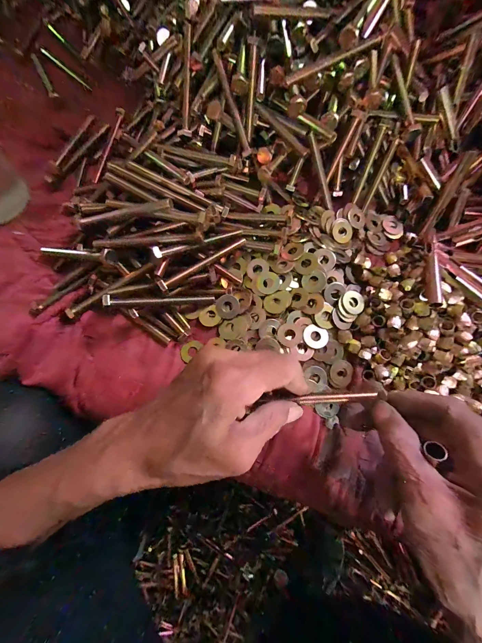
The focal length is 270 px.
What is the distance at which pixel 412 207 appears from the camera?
1.024 ft

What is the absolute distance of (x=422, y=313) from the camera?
257 mm

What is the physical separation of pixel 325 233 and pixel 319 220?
0.016 meters

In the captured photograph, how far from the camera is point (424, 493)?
0.157 m

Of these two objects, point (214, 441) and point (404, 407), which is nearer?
point (214, 441)

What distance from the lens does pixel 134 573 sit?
548 mm

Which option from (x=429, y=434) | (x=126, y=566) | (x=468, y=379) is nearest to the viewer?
(x=429, y=434)

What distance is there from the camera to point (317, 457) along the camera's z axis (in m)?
0.255

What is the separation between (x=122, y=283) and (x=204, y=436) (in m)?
0.180

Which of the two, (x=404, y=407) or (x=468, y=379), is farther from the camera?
(x=468, y=379)

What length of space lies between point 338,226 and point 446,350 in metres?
0.166

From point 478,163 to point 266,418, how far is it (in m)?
0.357

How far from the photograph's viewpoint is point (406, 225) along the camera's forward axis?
1.045ft

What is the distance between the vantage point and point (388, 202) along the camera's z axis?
1.066 feet

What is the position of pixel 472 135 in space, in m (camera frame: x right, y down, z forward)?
(0.260, -0.208, 0.305)

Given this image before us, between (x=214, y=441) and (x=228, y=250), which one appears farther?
(x=228, y=250)

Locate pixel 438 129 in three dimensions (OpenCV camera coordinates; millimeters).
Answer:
(218, -211, 299)

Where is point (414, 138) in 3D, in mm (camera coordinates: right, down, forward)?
(196, -207, 306)

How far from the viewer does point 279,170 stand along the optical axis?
33.6 cm

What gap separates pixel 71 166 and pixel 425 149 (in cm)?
41.7

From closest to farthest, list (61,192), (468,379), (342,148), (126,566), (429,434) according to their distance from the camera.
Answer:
(429,434) < (468,379) < (342,148) < (61,192) < (126,566)

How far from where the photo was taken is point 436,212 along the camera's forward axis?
29.7 cm

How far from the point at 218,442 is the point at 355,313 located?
19.3cm
